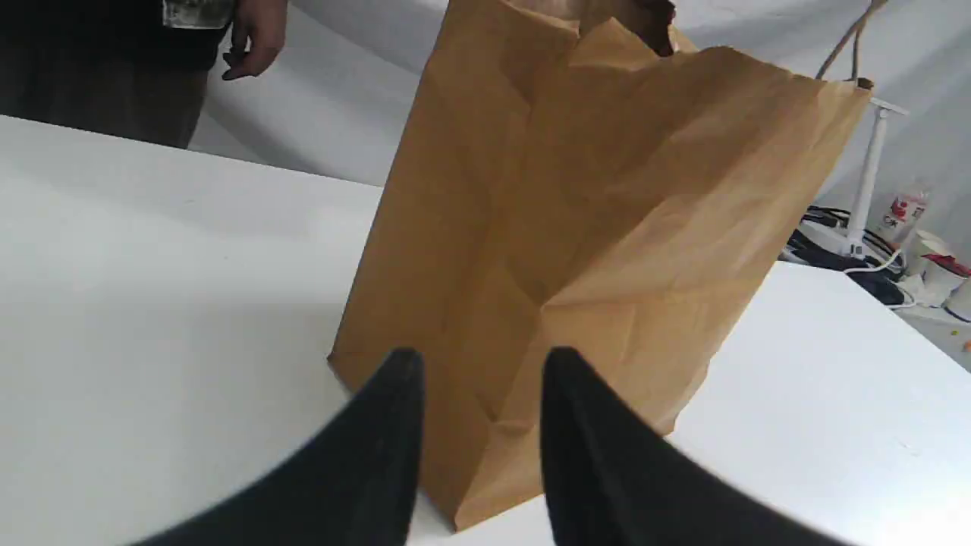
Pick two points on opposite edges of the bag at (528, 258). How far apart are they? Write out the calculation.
Actual size ≈ 23.6 cm
Edge pixels: (380, 204), (727, 332)
Size in pixels = √((727 - 380)² + (332 - 204)²) = 370 px
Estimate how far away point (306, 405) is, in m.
0.401
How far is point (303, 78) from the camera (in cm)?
126.3
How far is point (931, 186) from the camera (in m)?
1.762
